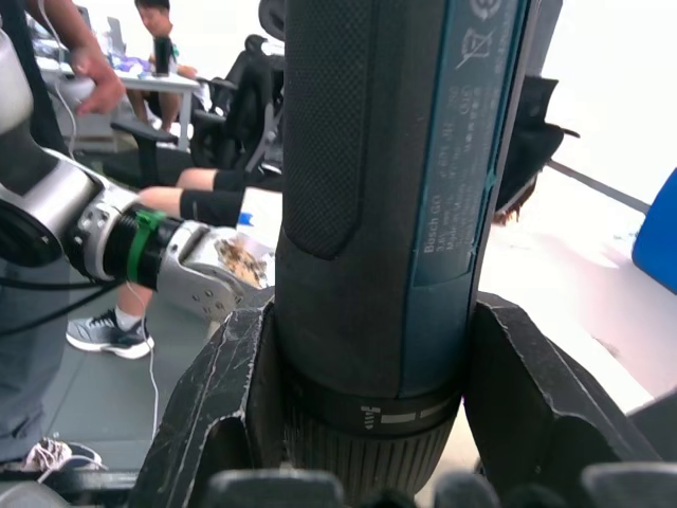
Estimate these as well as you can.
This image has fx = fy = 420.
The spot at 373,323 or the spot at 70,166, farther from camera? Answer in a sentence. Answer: I'd go with the spot at 70,166.
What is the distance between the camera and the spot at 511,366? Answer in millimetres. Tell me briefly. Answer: 66 mm, roughly.
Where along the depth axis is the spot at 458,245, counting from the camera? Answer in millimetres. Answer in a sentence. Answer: The camera is 63 mm from the spot at 458,245.
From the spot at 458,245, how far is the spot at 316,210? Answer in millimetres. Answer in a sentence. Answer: The distance is about 22 mm.
